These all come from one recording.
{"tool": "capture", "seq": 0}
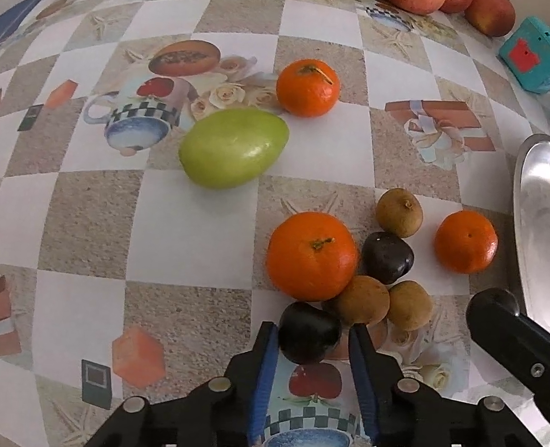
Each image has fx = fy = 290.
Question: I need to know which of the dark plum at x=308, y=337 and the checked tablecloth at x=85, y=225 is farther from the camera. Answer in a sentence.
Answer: Between the dark plum at x=308, y=337 and the checked tablecloth at x=85, y=225, the greater distance from the camera belongs to the checked tablecloth.

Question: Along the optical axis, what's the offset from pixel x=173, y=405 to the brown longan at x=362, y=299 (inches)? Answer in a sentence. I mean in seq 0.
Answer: The depth of the brown longan at x=362, y=299 exceeds that of pixel x=173, y=405 by 2.0 inches.

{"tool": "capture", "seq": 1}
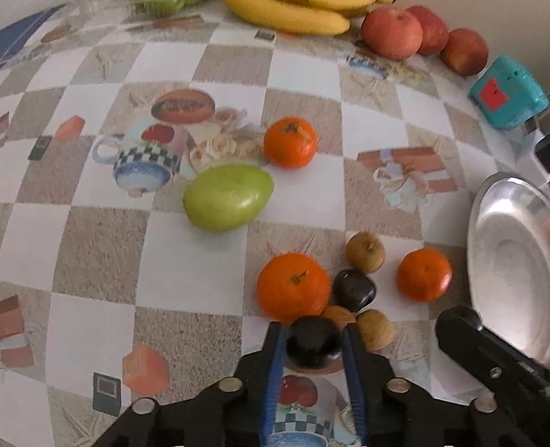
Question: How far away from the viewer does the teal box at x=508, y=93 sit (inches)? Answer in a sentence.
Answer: The teal box at x=508, y=93 appears at a camera distance of 9.9 inches.

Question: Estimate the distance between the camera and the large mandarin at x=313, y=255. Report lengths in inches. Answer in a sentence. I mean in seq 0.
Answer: The depth of the large mandarin at x=313, y=255 is 4.5 inches.

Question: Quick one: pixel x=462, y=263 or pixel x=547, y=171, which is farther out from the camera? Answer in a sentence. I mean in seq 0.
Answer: Comparing how far pixel x=547, y=171 and pixel x=462, y=263 are from the camera, the farther is pixel x=547, y=171.

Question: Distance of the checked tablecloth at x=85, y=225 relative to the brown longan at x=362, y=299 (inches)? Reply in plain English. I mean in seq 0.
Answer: Straight-line distance, the brown longan at x=362, y=299 to the checked tablecloth at x=85, y=225: 6.0 inches.

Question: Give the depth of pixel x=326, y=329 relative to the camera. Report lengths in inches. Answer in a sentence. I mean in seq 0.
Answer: The z-distance from the camera to pixel x=326, y=329 is 4.6 inches.

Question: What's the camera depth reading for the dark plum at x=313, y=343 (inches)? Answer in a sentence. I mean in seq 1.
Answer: The camera's distance to the dark plum at x=313, y=343 comes out to 4.7 inches.

